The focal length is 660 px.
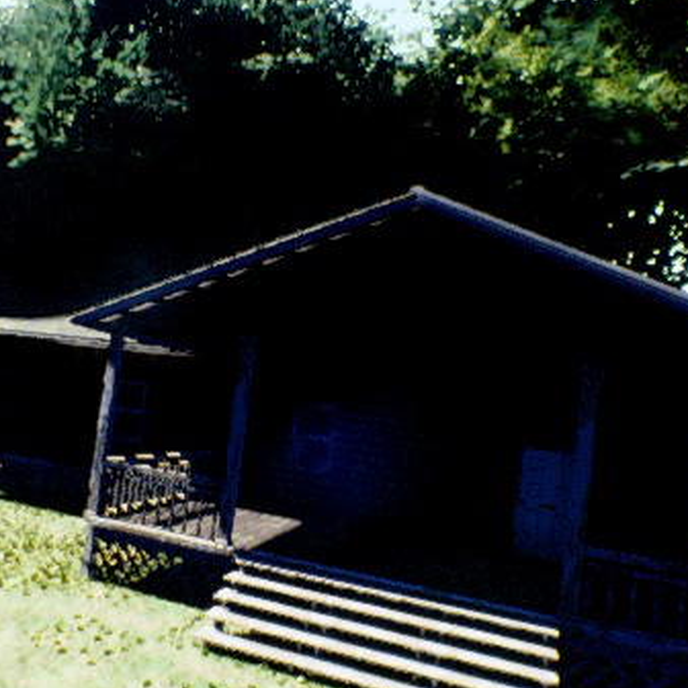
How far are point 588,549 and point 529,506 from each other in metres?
5.02

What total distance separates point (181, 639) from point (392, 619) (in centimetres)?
291

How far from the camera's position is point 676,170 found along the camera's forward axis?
23.2 meters

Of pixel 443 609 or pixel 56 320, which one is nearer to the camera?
pixel 443 609

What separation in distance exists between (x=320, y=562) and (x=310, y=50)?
22307 millimetres

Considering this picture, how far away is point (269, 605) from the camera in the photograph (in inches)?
361

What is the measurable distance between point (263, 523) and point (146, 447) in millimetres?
4638

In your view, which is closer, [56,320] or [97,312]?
[97,312]

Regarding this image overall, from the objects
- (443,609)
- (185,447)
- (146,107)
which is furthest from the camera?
(146,107)

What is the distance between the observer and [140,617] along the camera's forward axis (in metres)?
9.31

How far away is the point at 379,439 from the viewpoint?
1498 cm

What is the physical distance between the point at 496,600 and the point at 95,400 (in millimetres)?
11228

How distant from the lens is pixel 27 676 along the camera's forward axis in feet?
22.2

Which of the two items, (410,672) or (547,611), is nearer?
(410,672)

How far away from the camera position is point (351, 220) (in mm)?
9947

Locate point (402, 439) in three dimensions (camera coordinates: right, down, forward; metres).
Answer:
(1.14, 2.15, 14.89)

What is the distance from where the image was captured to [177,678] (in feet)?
24.6

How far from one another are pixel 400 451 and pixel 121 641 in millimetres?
7940

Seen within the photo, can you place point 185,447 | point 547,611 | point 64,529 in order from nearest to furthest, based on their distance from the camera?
1. point 547,611
2. point 64,529
3. point 185,447

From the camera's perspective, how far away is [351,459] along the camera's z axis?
15.0 metres

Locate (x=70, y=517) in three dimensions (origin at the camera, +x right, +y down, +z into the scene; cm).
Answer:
(-682, 432, 1514)

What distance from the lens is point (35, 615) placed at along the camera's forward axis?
8.61 m

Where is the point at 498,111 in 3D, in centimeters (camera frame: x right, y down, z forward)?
(539, -854, 2616)
